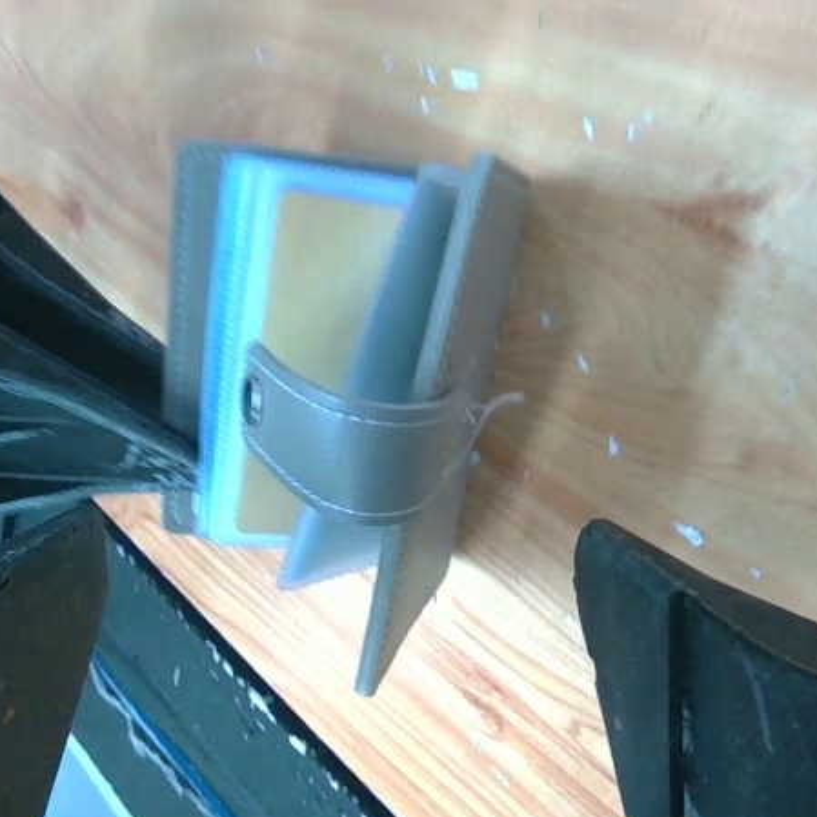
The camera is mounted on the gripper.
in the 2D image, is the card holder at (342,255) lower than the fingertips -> no
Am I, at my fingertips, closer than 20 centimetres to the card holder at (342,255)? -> yes
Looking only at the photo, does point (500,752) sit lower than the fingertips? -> yes
